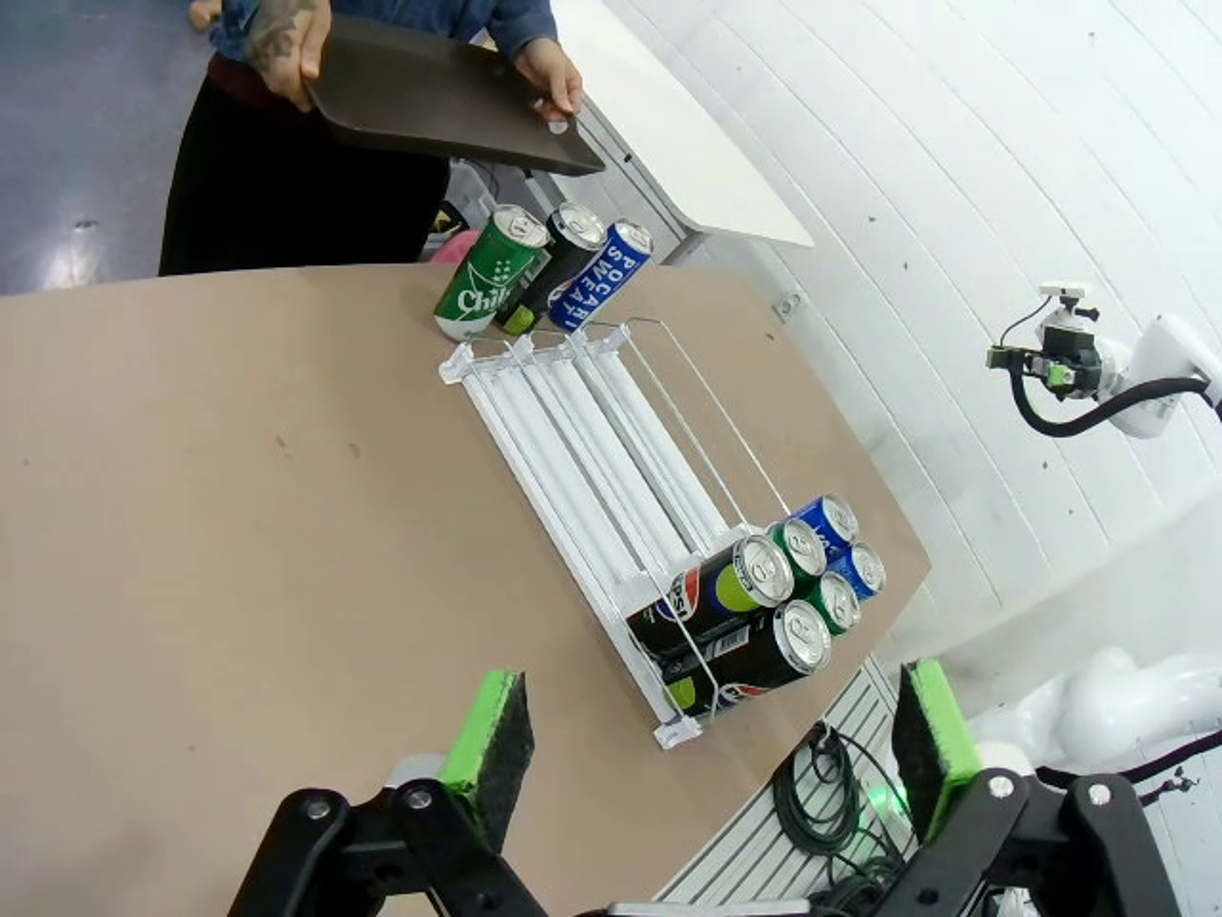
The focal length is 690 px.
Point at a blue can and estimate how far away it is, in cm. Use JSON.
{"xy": [631, 243], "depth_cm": 66.4}
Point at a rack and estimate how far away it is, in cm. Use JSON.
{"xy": [621, 501], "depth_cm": 64.1}
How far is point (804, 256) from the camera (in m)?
2.045
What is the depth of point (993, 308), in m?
1.688
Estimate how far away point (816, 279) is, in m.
2.038
